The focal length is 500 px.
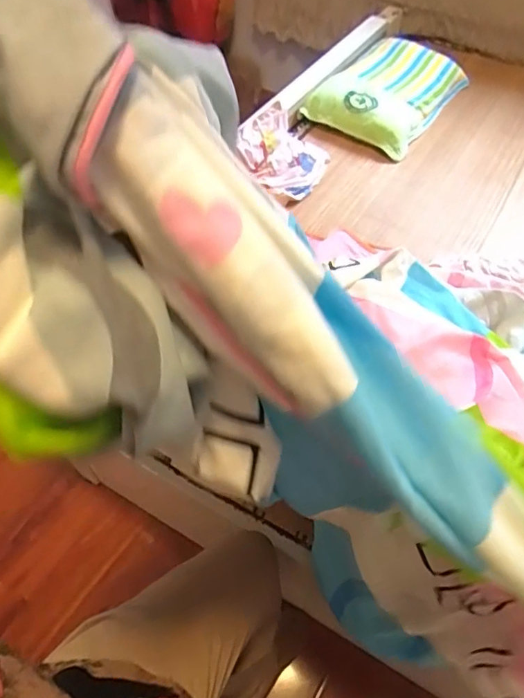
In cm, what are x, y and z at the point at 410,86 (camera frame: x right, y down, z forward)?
(37.6, -65.2, 128.5)

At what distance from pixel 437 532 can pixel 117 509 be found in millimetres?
995

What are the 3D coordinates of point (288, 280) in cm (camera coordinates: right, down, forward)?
(1.3, -3.0, 23.2)

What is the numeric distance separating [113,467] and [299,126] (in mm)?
910

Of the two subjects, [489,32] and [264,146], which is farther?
[489,32]

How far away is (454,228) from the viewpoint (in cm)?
104.7

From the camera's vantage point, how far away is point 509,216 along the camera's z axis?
3.546 feet

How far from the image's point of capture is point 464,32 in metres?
1.551

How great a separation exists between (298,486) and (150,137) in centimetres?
26.1

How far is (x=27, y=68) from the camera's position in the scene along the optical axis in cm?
20.4

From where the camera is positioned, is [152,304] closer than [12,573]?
Yes

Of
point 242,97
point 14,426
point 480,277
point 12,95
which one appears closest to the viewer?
point 12,95

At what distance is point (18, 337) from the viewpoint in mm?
229

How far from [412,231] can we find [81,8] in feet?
3.059

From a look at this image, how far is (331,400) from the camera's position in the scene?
24.5 centimetres

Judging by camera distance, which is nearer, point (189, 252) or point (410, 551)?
point (189, 252)

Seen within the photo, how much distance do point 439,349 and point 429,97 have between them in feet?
3.191

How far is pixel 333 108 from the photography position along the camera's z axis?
1211 millimetres

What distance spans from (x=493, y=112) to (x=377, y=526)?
3.947 ft

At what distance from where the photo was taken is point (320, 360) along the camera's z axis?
23.9 cm

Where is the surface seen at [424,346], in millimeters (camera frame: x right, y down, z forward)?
(195, -1, 583)

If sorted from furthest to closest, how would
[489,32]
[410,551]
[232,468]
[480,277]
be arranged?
1. [489,32]
2. [480,277]
3. [410,551]
4. [232,468]

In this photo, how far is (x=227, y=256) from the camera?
0.228 m
